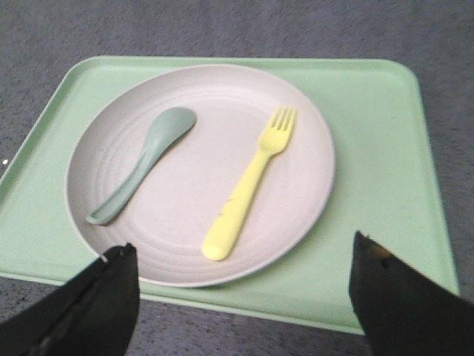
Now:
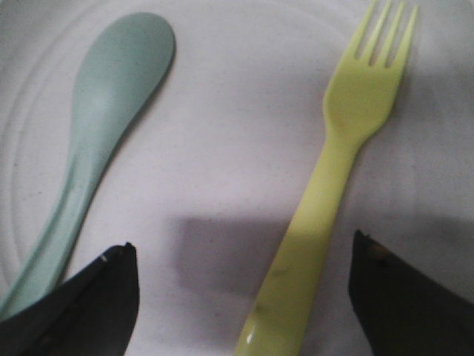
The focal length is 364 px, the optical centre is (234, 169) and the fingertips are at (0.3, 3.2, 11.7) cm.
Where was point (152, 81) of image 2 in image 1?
[184, 128]
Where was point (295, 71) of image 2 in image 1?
[247, 131]
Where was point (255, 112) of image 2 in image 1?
[228, 145]
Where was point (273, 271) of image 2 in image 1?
[228, 200]
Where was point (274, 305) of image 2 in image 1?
[227, 212]
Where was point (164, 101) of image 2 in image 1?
[187, 139]
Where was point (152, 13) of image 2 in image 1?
[187, 108]
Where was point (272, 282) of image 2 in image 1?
[227, 204]
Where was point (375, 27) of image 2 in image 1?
[280, 116]
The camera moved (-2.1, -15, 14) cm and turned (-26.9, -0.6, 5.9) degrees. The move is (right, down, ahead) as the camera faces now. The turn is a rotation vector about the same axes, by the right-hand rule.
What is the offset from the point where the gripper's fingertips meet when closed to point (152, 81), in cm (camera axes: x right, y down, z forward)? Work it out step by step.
In image 1: (184, 128)
Lens distortion: small
Corrected for the turn = (184, 128) rotated by (26.9, 0.6, -5.9) degrees = (164, -63)
Shift in y = -63 - 81 = -144 px
Pixels from centre = -63 - 169 = -232 px
Depth = (focal length · move down - pixels from centre · move ahead) / shift = (364 · (-15) - (-232) · 14) / (-144) = (-5460 - (-3248)) / (-144) = -2212 / (-144) = 15.4 cm
Right of the camera = (x - centre x) · depth / focal length = (152 - 234) · 15.4 / 364 = -3.5 cm
Down from the camera = (y - centre y) · depth / focal length = (81 - 169) · 15.4 / 364 = -3.7 cm
From the fingertips = (right, down, depth) - fingertips = (-3.5, -3.7, 15.4) - (0.3, 3.2, 11.7) = (-3.8, -6.9, 3.7) cm
If I closed now, would that point be between the fingertips? no
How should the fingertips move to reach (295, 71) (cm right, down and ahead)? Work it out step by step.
In image 1: (247, 131)
Lens distortion: small
Corrected for the turn = (247, 131) rotated by (26.9, 0.6, -5.9) degrees = (239, -68)
Shift in y = -68 - 71 = -139 px
Pixels from centre = -68 - 169 = -237 px
Depth = (focal length · move down - pixels from centre · move ahead) / shift = (364 · (-15) - (-237) · 14) / (-139) = (-5460 - (-3318)) / (-139) = -2142 / (-139) = 15.4 cm
Right of the camera = (x - centre x) · depth / focal length = (295 - 234) · 15.4 / 364 = 2.6 cm
Down from the camera = (y - centre y) · depth / focal length = (71 - 169) · 15.4 / 364 = -4.1 cm
From the fingertips = (right, down, depth) - fingertips = (2.6, -4.1, 15.4) - (0.3, 3.2, 11.7) = (2.3, -7.3, 3.7) cm
If I closed now, would that point be between the fingertips? no
